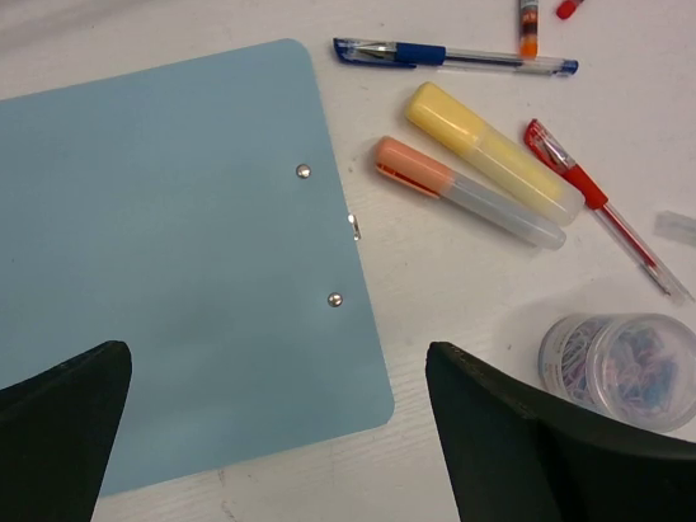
<question>To pan the camera from the blue pen at pixel (451, 59) toward the red pen at pixel (597, 203), which way should it not turn, right or left?</question>
<answer>left</answer>
<question>After trading the spots of the paper-clip jar at pixel (621, 368) and the blue pen at pixel (451, 59), which way would the paper-clip jar at pixel (621, 368) have moved in the picture, right or left?</question>
<answer>left</answer>
<question>To move the paper-clip jar at pixel (621, 368) toward the middle of the image, do I slide it right or left?</question>
<answer>left</answer>
